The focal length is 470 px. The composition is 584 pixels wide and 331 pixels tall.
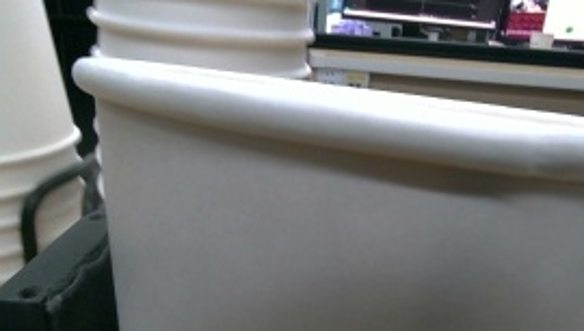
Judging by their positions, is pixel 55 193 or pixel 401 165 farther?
pixel 55 193

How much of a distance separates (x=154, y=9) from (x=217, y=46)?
0.02 m

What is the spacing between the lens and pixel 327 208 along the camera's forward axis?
4.9 centimetres

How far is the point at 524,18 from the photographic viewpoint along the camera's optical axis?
1813 millimetres

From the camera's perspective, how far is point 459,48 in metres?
1.15

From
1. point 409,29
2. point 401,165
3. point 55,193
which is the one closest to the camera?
point 401,165

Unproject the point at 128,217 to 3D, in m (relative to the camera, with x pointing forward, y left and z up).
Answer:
(0.063, 0.022, -0.007)

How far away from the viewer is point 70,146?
0.23 metres

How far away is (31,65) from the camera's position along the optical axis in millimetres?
204

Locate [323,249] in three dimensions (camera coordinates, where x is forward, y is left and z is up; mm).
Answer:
(50, -3, -9)

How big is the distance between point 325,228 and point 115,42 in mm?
147

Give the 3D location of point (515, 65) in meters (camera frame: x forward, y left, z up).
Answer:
(1.465, -0.696, 0.308)

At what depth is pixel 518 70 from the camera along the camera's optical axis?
4.813ft

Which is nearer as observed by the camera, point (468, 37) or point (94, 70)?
point (94, 70)

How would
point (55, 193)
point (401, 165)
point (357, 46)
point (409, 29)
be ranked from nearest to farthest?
point (401, 165) → point (55, 193) → point (357, 46) → point (409, 29)

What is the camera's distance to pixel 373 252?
0.160 feet

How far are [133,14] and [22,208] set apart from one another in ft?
0.33

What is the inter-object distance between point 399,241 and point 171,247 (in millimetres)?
28

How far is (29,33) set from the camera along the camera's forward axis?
0.20 metres

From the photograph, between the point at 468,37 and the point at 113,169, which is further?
the point at 468,37

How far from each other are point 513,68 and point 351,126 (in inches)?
63.33

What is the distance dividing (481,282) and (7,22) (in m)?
0.21

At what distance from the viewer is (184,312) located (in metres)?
0.06
